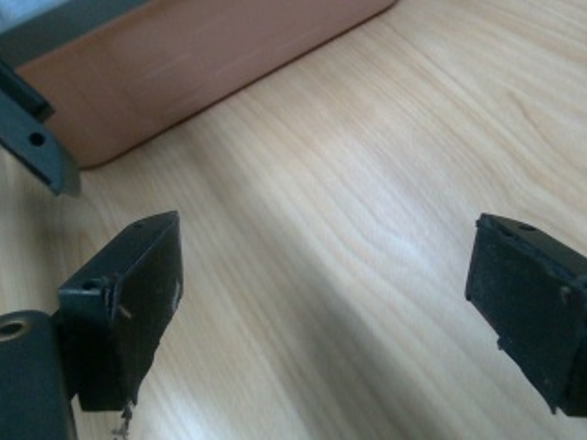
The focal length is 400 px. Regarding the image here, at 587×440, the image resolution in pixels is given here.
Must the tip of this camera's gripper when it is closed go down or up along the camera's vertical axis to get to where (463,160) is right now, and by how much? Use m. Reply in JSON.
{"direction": "up", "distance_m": 0.035}

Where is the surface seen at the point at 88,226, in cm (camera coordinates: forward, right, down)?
(21.1, -11.0, 0.3)

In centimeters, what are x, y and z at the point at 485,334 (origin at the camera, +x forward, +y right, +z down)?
(14.8, 7.1, 4.2)

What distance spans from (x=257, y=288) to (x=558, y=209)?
5.16 inches

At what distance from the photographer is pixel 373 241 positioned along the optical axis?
176 millimetres

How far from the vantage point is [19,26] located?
0.513 feet

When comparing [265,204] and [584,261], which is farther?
[265,204]

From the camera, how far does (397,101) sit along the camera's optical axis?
0.21 m

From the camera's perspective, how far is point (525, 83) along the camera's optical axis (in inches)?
8.10

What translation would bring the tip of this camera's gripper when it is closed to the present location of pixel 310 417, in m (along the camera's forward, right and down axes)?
(0.032, 0.000, 0.065)

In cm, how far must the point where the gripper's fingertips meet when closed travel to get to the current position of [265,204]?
8.8

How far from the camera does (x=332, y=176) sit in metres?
0.20

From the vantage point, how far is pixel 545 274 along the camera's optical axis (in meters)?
0.07

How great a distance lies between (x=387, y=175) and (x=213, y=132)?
0.10 m

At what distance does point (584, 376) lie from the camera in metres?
0.07

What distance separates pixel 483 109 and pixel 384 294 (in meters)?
0.11

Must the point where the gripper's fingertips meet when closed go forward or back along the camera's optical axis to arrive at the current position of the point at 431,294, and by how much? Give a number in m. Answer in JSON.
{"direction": "forward", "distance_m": 0.047}

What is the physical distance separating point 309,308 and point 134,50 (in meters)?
0.15

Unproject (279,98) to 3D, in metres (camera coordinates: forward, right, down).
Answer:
(0.234, -0.008, -0.072)

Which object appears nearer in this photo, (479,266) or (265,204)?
(479,266)

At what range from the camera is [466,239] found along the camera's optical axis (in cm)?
16.8

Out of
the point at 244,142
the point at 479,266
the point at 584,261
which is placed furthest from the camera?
the point at 244,142

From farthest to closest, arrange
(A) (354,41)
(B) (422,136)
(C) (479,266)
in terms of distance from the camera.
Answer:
(A) (354,41)
(B) (422,136)
(C) (479,266)

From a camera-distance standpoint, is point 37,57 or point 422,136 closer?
point 37,57

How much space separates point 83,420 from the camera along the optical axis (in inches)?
6.27

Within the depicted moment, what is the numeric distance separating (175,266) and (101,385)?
0.103 feet
